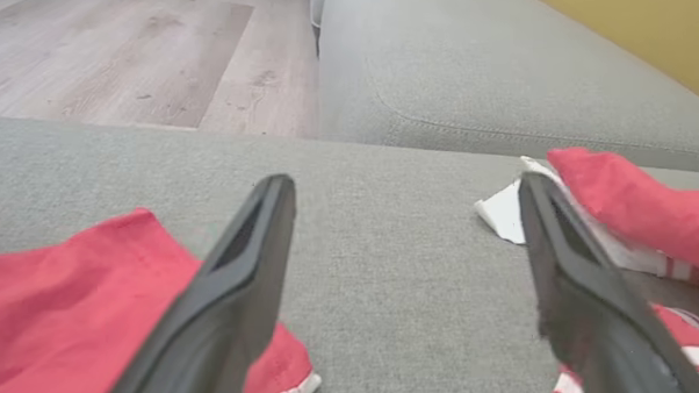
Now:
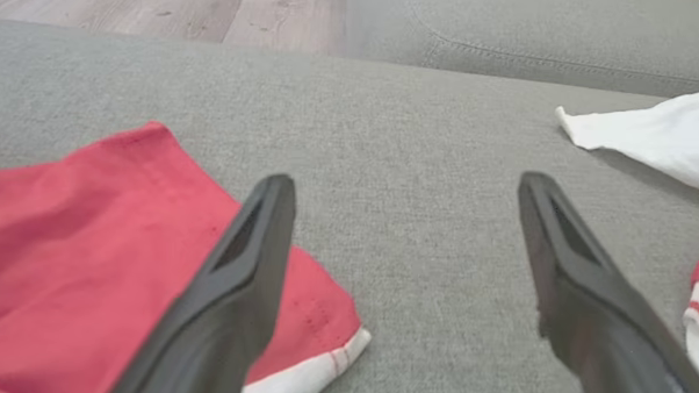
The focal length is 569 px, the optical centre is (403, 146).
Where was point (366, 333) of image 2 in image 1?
[317, 377]
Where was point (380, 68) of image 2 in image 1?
[340, 149]
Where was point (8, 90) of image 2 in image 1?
[12, 183]
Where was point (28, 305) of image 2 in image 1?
[38, 363]
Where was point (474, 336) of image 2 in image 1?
[409, 377]
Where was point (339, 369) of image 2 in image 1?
out of view
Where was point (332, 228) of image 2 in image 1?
[292, 292]
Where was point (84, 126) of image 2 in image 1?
[79, 213]
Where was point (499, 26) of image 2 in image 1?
[454, 103]
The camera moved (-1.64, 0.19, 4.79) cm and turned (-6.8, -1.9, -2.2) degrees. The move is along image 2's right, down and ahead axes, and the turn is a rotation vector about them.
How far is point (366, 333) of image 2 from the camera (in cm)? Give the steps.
Match in image 1: (317, 377)
Lens distortion: small
Without the rotation = (317, 377) rotated by (6.8, 1.9, 2.2) degrees = (332, 298)
Shift in y = 298 - 333 = -35 px
Pixels from centre = 298 - 146 = 152 px
Depth = (focal length * move down - pixels from centre * move ahead) / shift = (569 * 0.19 - 152 * 4.79) / (-35) = (108.11 - 728.08) / (-35) = -619.97 / (-35) = 17.7 cm
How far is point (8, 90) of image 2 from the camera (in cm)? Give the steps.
Match in image 1: (12, 183)
Lens distortion: small
Without the rotation = (12, 183) rotated by (6.8, 1.9, 2.2) degrees = (39, 101)
Shift in x = 39 - 8 = 31 px
Pixels from centre = 39 - 403 = -364 px
Depth = (focal length * move right - pixels from centre * move ahead) / shift = (569 * (-1.64) - (-364) * 4.79) / 31 = (-933.16 - (-1743.56)) / 31 = 810.4 / 31 = 26.1 cm
